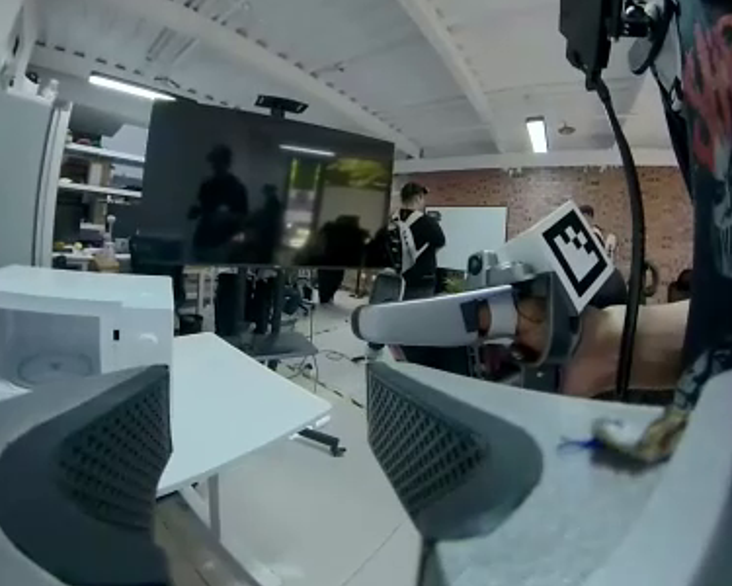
the point at 100,118 depth value (metres) ... 2.3
the microwave depth value (metres) ... 0.5
